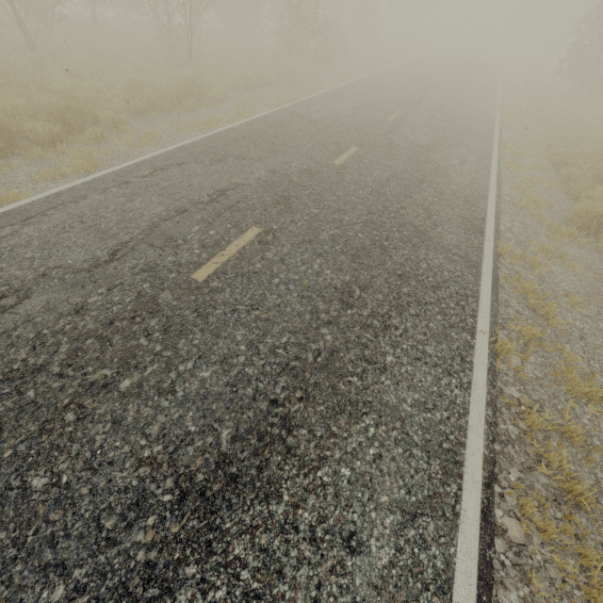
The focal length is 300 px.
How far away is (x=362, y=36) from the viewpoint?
31.8 meters

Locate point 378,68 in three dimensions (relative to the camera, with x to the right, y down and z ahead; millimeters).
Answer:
(5062, -15372, 19875)

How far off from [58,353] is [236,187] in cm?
415

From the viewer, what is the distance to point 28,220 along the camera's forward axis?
459 cm

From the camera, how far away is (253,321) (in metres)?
3.56

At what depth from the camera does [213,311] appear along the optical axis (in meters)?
3.60

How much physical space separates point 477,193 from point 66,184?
8653mm

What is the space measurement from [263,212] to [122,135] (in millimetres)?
5457

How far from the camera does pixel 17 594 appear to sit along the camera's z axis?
1.85 metres

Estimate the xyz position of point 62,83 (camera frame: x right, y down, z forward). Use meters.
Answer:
(-7.37, -6.73, 9.30)

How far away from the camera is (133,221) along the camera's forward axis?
4.74 m

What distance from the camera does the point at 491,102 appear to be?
615 inches

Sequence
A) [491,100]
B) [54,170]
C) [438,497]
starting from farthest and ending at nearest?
[491,100] > [54,170] > [438,497]

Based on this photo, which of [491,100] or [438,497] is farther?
[491,100]

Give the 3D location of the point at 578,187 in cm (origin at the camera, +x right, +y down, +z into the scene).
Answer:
(730, -300, 796)

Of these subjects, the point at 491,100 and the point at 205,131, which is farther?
the point at 491,100

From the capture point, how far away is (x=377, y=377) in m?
3.27

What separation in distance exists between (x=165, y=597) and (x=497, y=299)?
5.17 metres

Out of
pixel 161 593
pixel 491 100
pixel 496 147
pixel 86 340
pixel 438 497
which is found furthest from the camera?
pixel 491 100

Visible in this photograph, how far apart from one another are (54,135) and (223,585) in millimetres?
9011

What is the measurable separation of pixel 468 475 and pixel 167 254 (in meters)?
4.33

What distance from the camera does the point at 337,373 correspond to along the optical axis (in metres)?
3.23

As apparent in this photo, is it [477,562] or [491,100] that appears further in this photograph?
[491,100]
